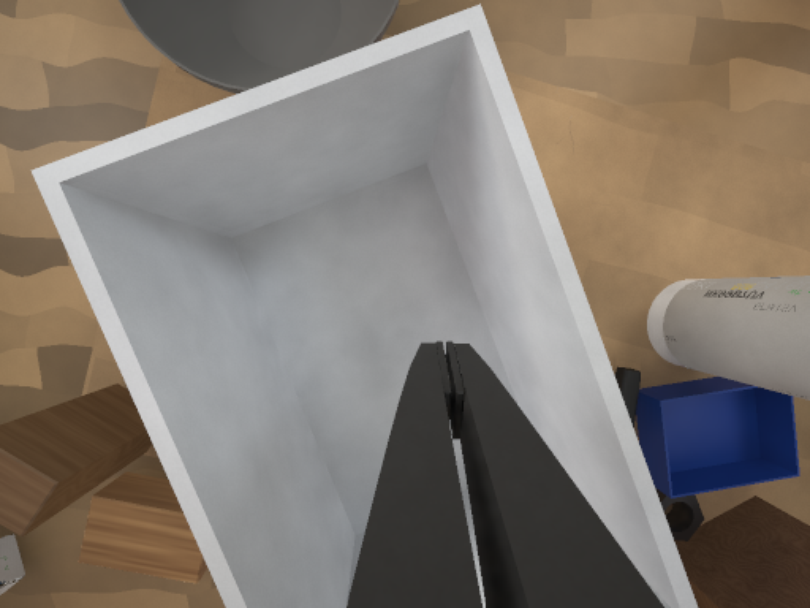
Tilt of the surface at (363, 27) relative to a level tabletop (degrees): 42 deg
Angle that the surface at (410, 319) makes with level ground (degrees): 0 deg
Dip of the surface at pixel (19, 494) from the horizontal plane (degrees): 0 deg
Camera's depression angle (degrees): 86 deg
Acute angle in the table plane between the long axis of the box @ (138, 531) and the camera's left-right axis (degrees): 13 deg
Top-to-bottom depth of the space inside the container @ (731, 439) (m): 0.024 meters
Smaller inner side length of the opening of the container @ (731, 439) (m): 0.061 meters
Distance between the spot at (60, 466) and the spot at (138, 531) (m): 0.078 meters
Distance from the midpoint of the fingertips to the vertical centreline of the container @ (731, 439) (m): 0.220 meters
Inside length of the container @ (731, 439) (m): 0.085 meters
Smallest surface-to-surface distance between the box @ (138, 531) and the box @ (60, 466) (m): 0.016 meters
